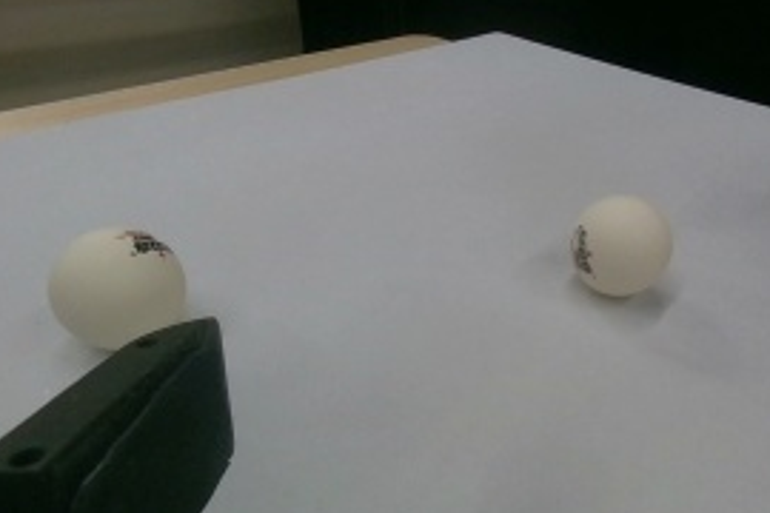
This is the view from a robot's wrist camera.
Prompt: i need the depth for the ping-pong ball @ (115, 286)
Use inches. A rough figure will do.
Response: 7

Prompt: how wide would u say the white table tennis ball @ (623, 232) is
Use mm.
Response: 37

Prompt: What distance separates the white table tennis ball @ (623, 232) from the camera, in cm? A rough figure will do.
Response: 23

